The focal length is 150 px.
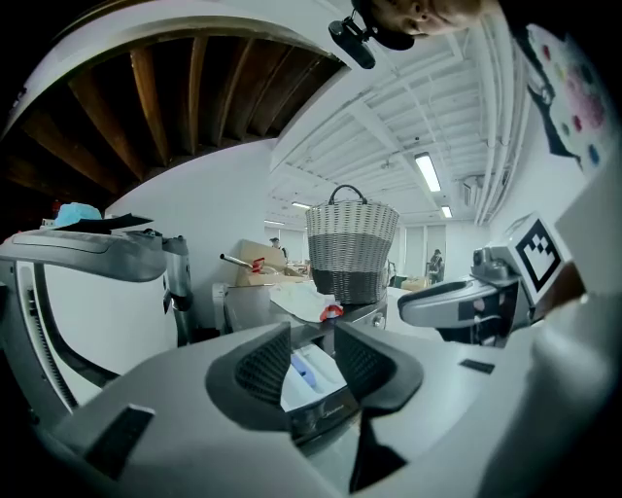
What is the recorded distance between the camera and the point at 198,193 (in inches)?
48.58

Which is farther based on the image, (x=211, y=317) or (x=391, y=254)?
(x=391, y=254)

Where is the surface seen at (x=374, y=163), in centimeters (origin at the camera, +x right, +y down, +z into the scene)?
(111.3, -146.4, 221.6)

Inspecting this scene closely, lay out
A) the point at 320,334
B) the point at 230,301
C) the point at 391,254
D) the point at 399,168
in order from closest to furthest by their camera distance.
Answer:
the point at 320,334
the point at 230,301
the point at 399,168
the point at 391,254

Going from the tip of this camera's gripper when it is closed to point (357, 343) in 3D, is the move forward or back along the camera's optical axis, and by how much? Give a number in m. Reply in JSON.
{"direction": "back", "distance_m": 0.030}

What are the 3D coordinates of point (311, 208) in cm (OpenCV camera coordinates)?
(0.4, -17.4, 63.0)

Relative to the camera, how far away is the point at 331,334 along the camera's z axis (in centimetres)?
35.9

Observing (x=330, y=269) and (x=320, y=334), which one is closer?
(x=320, y=334)

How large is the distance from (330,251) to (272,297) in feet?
0.976

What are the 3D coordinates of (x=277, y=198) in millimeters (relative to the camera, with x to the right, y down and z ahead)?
(-994, -1471, 4189)

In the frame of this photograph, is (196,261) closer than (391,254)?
Yes

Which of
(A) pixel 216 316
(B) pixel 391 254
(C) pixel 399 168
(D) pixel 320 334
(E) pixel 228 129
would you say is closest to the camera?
(D) pixel 320 334

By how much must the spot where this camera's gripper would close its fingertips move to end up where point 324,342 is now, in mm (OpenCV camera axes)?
(28, 198, 235)

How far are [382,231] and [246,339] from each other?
59.4 centimetres

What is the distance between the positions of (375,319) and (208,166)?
1.915 meters

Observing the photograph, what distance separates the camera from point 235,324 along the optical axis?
13.77 inches

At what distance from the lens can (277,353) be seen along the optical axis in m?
0.088

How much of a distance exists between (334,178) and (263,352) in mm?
3347

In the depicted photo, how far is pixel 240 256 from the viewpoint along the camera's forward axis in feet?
4.908

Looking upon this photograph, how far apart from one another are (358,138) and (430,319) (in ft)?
7.668

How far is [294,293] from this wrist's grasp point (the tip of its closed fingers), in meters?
0.475

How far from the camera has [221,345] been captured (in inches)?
2.66

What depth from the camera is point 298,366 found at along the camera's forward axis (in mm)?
285

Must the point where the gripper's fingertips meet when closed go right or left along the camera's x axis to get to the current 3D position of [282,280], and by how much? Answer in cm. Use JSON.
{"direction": "left", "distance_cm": 20.4}

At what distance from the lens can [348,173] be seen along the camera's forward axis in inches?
106.00

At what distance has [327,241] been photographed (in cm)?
58.5

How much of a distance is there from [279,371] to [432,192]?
4067 mm
